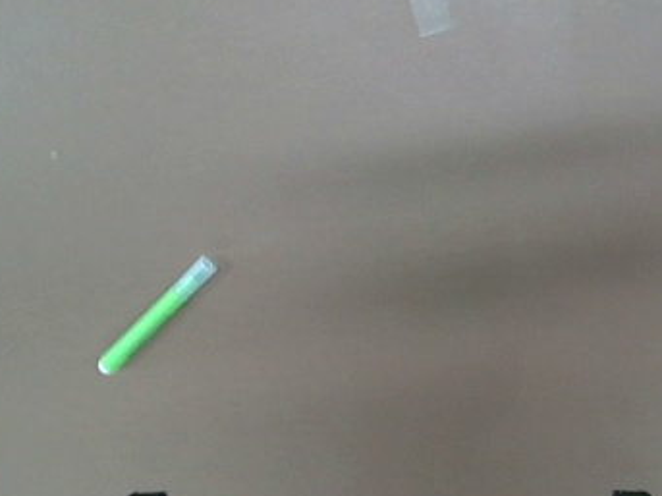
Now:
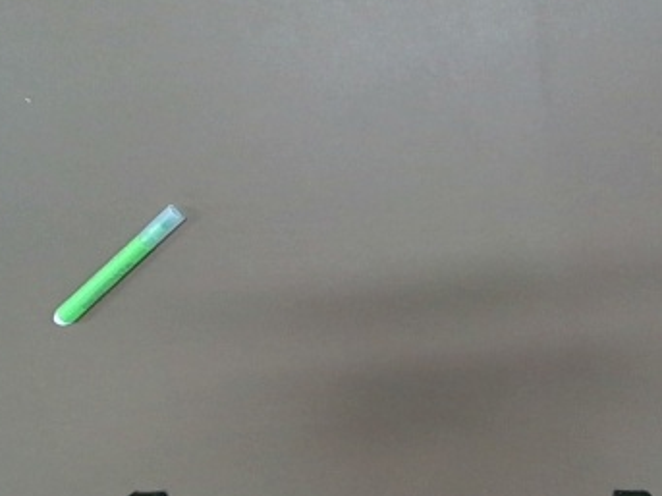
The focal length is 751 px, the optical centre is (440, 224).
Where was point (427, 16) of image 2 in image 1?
[455, 54]
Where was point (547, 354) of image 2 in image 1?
[592, 396]
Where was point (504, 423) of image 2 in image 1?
[549, 463]
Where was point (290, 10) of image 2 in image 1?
[310, 54]
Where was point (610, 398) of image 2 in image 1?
[659, 439]
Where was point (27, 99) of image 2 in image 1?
[53, 154]
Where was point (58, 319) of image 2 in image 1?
[102, 367]
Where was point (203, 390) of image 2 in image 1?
[248, 432]
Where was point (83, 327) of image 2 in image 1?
[127, 374]
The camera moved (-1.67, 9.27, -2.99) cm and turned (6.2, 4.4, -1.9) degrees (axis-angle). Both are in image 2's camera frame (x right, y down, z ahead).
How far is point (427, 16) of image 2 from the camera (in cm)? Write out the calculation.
Match in image 1: (455, 54)
Lens distortion: small
With the camera's turn undone = (455, 54) rotated by (-6.2, -4.4, 1.9) degrees = (402, 137)
Shift in y = 137 - 16 = 121 px
Pixels from centre = 137 - 224 = -87 px
Depth = (focal length * move down - pixels from centre * move ahead) / shift = (751 * 9.27 - (-87) * (-2.99)) / 121 = (6961.77 - 260.13) / 121 = 6701.64 / 121 = 55.4 cm
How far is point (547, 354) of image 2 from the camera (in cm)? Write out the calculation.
Match in image 1: (592, 396)
Lens distortion: small
With the camera's turn undone = (592, 396) rotated by (-6.2, -4.4, 1.9) degrees = (529, 485)
Shift in y = 485 - 354 = 131 px
Pixels from centre = 485 - 224 = 261 px
Depth = (focal length * move down - pixels from centre * move ahead) / shift = (751 * 9.27 - 261 * (-2.99)) / 131 = (6961.77 - (-780.39)) / 131 = 7742.16 / 131 = 59.1 cm
